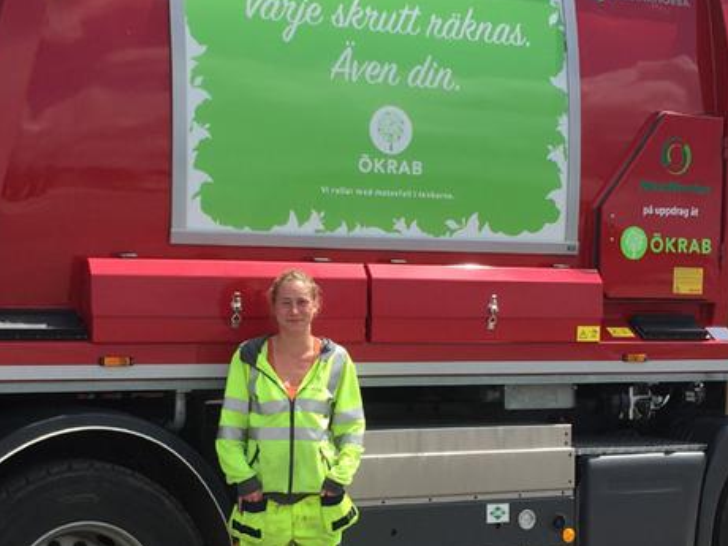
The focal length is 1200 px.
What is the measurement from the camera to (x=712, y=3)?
20.3 ft

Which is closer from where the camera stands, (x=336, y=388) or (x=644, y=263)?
(x=336, y=388)

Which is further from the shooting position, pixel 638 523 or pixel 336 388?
pixel 638 523

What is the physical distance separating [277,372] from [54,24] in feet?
5.25

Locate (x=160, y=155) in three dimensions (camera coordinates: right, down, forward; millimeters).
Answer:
(-819, -469, 4825)

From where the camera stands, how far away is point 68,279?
466 cm

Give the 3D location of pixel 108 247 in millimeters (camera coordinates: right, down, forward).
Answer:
(-1014, -99, 4735)

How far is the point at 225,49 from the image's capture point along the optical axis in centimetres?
498

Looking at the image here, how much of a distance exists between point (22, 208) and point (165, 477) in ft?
4.01

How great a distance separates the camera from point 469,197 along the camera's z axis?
5443mm

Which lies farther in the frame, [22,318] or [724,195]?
[724,195]

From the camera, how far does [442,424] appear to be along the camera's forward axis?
5413 mm

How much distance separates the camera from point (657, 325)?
5922mm

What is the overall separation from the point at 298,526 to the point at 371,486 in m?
0.53

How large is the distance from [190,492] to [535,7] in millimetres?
2752

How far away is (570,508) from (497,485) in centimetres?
41

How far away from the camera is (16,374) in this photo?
14.6 feet

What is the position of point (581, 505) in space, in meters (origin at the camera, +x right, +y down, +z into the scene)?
(1.01, 1.08, 5.56)

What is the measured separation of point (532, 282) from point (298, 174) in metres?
1.20

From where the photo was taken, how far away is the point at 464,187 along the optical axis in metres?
5.44

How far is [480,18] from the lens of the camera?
557 centimetres
